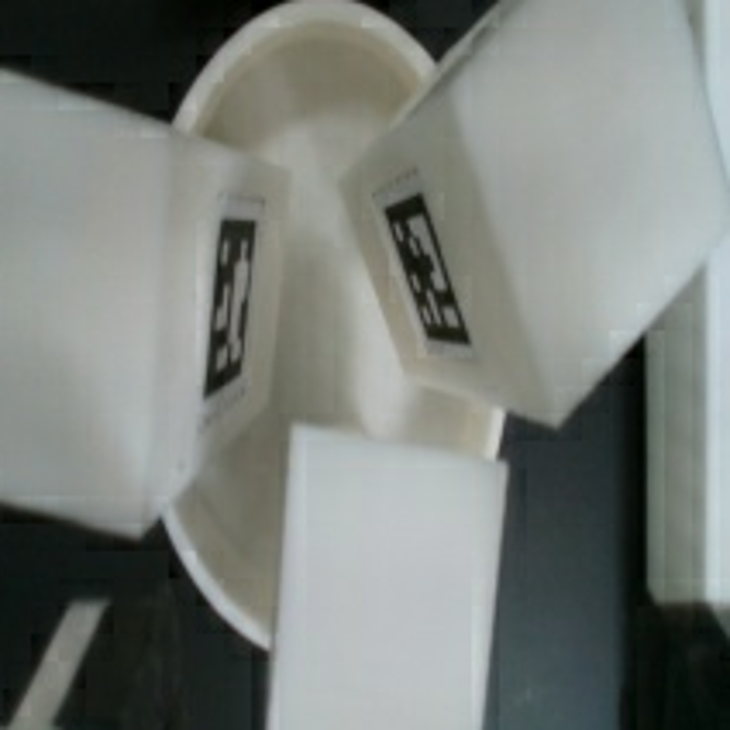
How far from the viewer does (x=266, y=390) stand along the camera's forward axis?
5.59 inches

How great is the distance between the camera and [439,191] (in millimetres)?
92

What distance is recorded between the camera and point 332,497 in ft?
0.272

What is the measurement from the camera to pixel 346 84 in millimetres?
153

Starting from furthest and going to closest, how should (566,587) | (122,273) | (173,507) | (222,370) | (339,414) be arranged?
(566,587)
(339,414)
(173,507)
(222,370)
(122,273)

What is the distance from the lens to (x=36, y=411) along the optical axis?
0.077 m

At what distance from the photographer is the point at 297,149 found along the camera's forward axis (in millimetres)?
158

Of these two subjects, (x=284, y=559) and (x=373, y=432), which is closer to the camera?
(x=284, y=559)

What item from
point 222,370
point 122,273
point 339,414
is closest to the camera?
point 122,273

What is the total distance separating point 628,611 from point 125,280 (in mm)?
190

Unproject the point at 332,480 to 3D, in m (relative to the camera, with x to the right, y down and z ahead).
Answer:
(-0.005, 0.010, 0.083)

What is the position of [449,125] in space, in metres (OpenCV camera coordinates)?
(0.013, -0.020, 0.081)

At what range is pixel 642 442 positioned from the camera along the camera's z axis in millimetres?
194

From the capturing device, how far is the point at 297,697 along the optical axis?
3.41 inches

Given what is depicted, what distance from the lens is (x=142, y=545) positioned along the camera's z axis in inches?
6.87

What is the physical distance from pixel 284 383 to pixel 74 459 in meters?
0.089

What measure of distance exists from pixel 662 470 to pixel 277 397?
0.129 meters

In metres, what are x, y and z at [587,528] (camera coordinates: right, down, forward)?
(0.079, 0.033, 0.195)

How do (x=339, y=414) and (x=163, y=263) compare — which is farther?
(x=339, y=414)

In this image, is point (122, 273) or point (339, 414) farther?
point (339, 414)

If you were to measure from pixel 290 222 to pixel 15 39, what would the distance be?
8.2cm

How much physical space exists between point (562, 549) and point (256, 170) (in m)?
0.139
